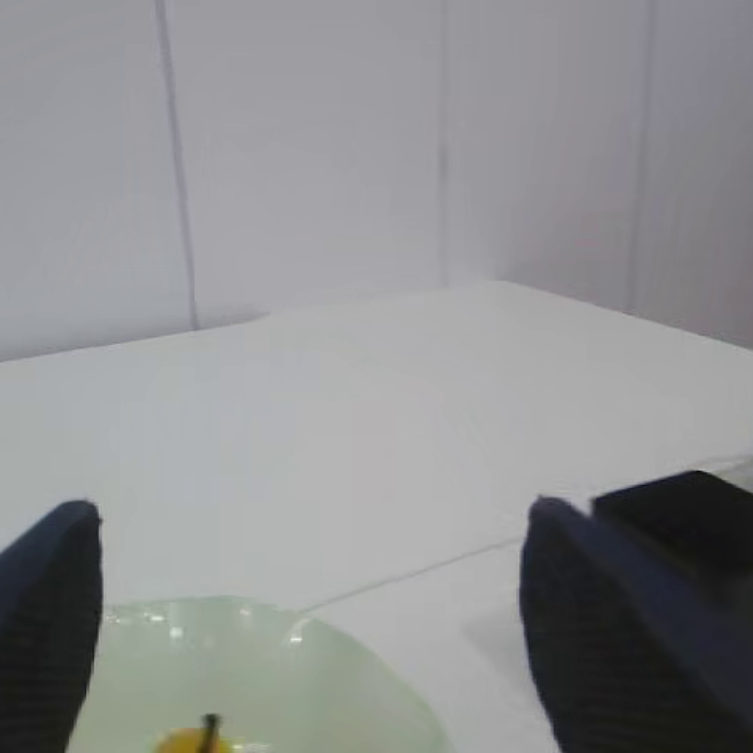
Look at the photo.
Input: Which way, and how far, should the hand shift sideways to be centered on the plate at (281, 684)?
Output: 1 centimeter to the left
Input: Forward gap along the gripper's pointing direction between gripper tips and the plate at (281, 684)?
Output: 17 centimeters
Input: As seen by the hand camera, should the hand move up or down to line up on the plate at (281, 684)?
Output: Down
